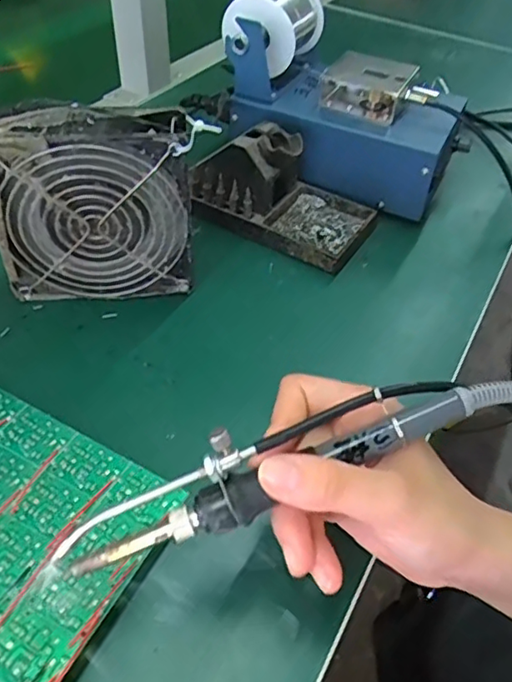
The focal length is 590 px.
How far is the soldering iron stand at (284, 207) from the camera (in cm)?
46.0
